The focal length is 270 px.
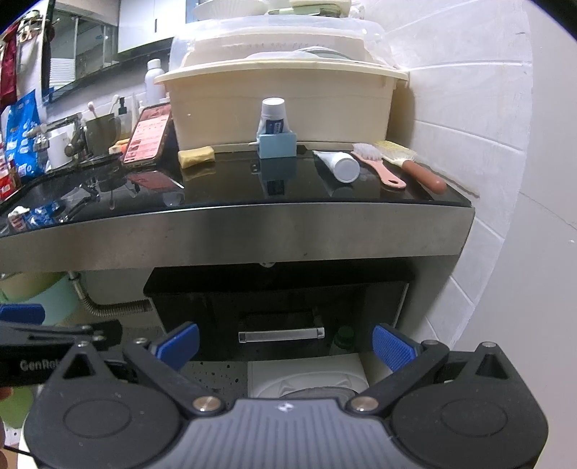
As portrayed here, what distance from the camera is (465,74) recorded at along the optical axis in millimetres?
225

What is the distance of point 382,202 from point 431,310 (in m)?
0.238

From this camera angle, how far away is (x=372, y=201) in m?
0.264

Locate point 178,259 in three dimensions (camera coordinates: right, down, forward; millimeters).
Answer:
(-120, -1, 287)

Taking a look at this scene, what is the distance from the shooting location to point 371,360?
632 mm

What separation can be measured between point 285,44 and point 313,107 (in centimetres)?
23.6

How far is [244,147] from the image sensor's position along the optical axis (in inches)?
16.80

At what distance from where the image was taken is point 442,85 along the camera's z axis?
0.283 meters

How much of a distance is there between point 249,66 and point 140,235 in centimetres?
28.4

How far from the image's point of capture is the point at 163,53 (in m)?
0.517

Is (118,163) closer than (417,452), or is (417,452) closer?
(417,452)

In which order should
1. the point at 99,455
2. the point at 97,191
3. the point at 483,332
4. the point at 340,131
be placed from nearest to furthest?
the point at 99,455 < the point at 483,332 < the point at 97,191 < the point at 340,131

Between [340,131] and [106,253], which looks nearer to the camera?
[106,253]

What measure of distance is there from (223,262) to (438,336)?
343mm

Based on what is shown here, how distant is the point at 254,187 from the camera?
28.8cm

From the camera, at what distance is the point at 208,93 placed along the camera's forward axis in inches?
14.27

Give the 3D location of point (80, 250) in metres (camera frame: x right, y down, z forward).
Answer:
(-0.259, -0.012, 0.269)

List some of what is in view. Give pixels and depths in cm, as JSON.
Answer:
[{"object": "toothpaste tube", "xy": [339, 164], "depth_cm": 28.0}, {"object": "tiled wall", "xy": [469, 180], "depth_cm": 27.7}, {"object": "yellow soap bar", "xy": [197, 157], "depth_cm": 36.5}, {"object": "brown-handled brush", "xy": [411, 166], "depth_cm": 31.8}, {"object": "pink brush", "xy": [377, 166], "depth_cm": 34.1}, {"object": "cream dish bin", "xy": [337, 102], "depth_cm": 38.3}]
